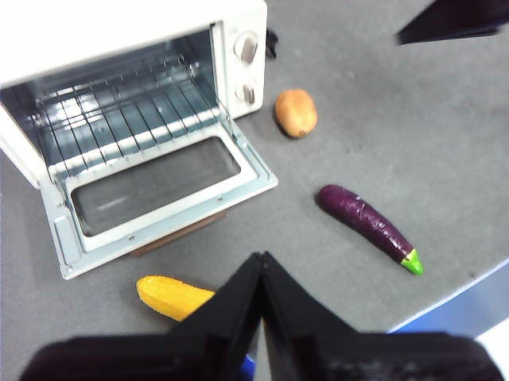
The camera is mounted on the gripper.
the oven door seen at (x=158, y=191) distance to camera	21.6 inches
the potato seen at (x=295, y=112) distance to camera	22.3 inches
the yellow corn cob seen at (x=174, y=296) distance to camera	16.5 inches
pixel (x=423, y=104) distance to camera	25.8 inches
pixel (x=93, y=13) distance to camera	16.7 inches
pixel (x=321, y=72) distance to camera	27.6 inches
